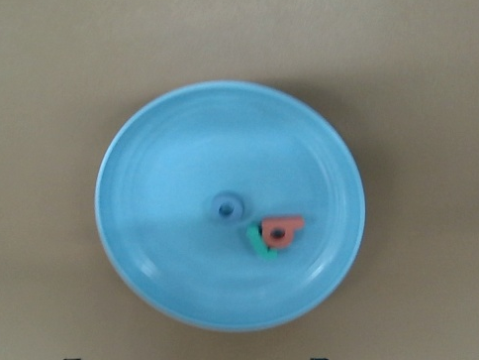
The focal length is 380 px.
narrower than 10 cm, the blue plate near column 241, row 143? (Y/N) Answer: N
